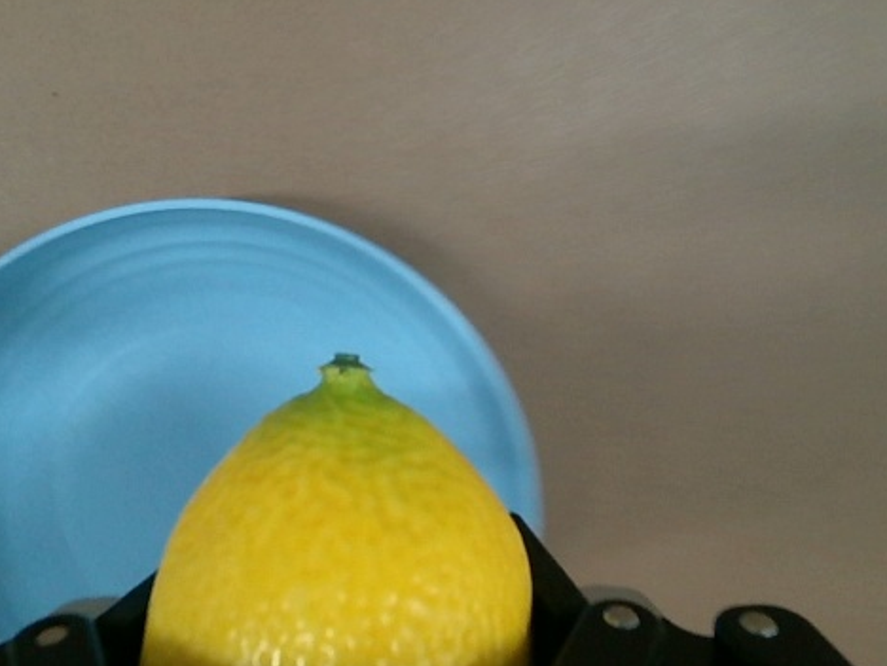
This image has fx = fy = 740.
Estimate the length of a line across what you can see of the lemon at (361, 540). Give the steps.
True size: about 5.5 cm
Edges: (169, 540), (522, 540)
Size in pixels = 522 - 169 = 353 px
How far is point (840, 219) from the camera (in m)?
0.242
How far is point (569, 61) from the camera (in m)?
0.229
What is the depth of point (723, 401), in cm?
24.5
